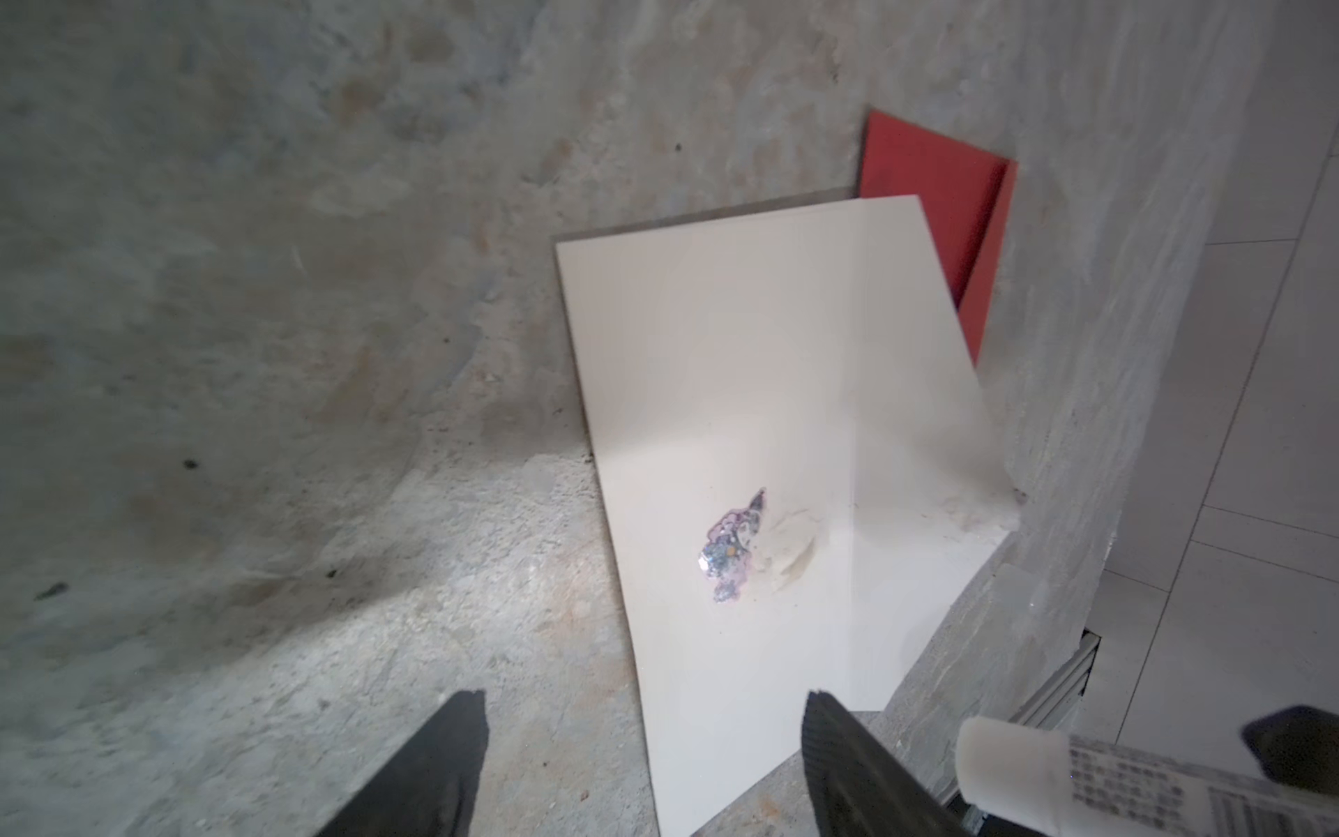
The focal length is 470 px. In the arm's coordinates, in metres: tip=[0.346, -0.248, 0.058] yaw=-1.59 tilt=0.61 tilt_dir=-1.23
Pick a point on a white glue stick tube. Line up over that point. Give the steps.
White glue stick tube: pixel (1057, 782)
Going straight down, the gripper lands at: (546, 595)
Error right in the picture ≈ 0.098 m
Error up in the picture ≈ -0.035 m
Picture right, in the arm's axes = (cos(yaw), sin(yaw)) = (cos(-1.59), sin(-1.59)) = (-0.019, -1.000)
Picture up, in the arm's axes = (-sin(yaw), cos(yaw)) = (1.000, -0.019)
Move = error right × picture right + error up × picture up = 0.098 × (-0.019, -1.000) + (-0.035) × (1.000, -0.019) = (-0.037, -0.097) m
Goal = tip + move = (0.346, -0.248) + (-0.037, -0.097) = (0.309, -0.345) m
Length of the move = √((-0.037)² + (-0.097)²) = 0.104 m
Lined up to begin with (within 0.02 m)? 0.104 ≥ 0.02, so no
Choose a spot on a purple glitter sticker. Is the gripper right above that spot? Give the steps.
Purple glitter sticker: pixel (727, 559)
Going straight down, the gripper lands at: (546, 595)
Error right in the picture ≈ 0.067 m
Error up in the picture ≈ -0.009 m, ignoring height (the point only appears above the landing spot because of the viewpoint)
Picture right, in the arm's axes = (cos(yaw), sin(yaw)) = (cos(-1.59), sin(-1.59)) = (-0.019, -1.000)
Picture up, in the arm's axes = (-sin(yaw), cos(yaw)) = (1.000, -0.019)
Move = error right × picture right + error up × picture up = 0.067 × (-0.019, -1.000) + (-0.009) × (1.000, -0.019) = (-0.010, -0.067) m
Goal = tip + move = (0.346, -0.248) + (-0.010, -0.067) = (0.336, -0.315) m
Length of the move = √((-0.010)² + (-0.067)²) = 0.068 m
Lined up (within 0.02 m)? 0.068 ≥ 0.02, so no
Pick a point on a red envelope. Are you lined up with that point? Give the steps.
Red envelope: pixel (959, 178)
Going straight down, the gripper lands at: (546, 595)
Error right in the picture ≈ 0.184 m
Error up in the picture ≈ 0.123 m
Picture right, in the arm's axes = (cos(yaw), sin(yaw)) = (cos(-1.59), sin(-1.59)) = (-0.019, -1.000)
Picture up, in the arm's axes = (-sin(yaw), cos(yaw)) = (1.000, -0.019)
Move = error right × picture right + error up × picture up = 0.184 × (-0.019, -1.000) + 0.123 × (1.000, -0.019) = (0.120, -0.186) m
Goal = tip + move = (0.346, -0.248) + (0.120, -0.186) = (0.466, -0.434) m
Length of the move = √(0.120² + (-0.186)²) = 0.221 m
Lined up (within 0.02 m)? 0.221 ≥ 0.02, so no
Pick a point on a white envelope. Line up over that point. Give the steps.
White envelope: pixel (774, 364)
Going straight down, the gripper lands at: (546, 595)
Error right in the picture ≈ 0.083 m
Error up in the picture ≈ 0.057 m
Picture right, in the arm's axes = (cos(yaw), sin(yaw)) = (cos(-1.59), sin(-1.59)) = (-0.019, -1.000)
Picture up, in the arm's axes = (-sin(yaw), cos(yaw)) = (1.000, -0.019)
Move = error right × picture right + error up × picture up = 0.083 × (-0.019, -1.000) + 0.057 × (1.000, -0.019) = (0.055, -0.084) m
Goal = tip + move = (0.346, -0.248) + (0.055, -0.084) = (0.401, -0.332) m
Length of the move = √(0.055² + (-0.084)²) = 0.100 m
Lined up to begin with (within 0.02 m)? 0.100 ≥ 0.02, so no
